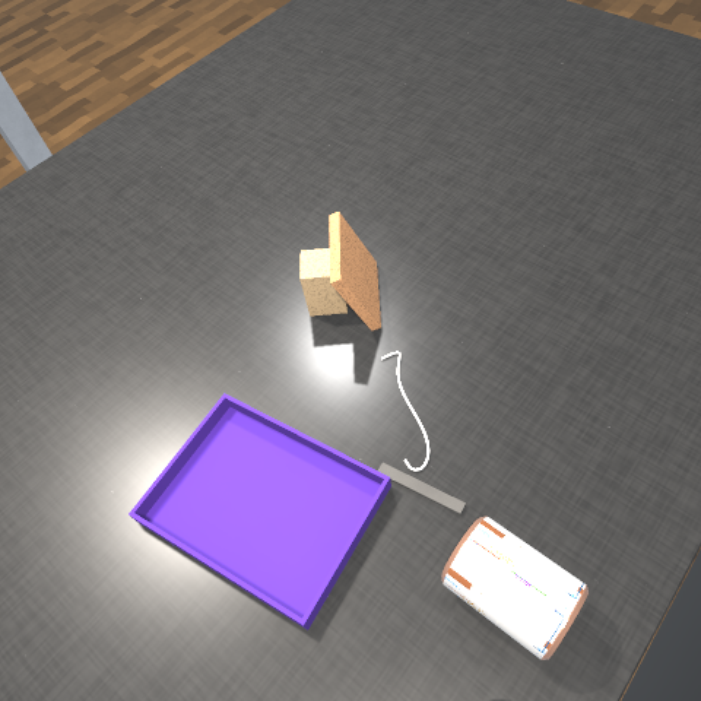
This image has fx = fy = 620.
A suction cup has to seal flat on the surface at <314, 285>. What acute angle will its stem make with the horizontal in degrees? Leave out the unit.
1
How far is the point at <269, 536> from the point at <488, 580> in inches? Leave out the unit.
9.0
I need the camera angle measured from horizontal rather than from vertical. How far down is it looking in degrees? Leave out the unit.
55
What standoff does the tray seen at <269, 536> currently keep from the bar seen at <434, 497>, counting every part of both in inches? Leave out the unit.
0.2
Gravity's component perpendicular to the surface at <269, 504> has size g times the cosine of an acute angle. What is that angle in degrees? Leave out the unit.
0
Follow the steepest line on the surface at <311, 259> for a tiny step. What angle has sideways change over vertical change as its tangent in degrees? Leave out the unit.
90
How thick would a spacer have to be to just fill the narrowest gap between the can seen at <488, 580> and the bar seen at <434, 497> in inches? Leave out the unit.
1.1
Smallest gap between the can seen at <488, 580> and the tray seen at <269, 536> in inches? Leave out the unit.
3.6
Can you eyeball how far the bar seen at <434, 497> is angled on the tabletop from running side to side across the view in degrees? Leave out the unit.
31
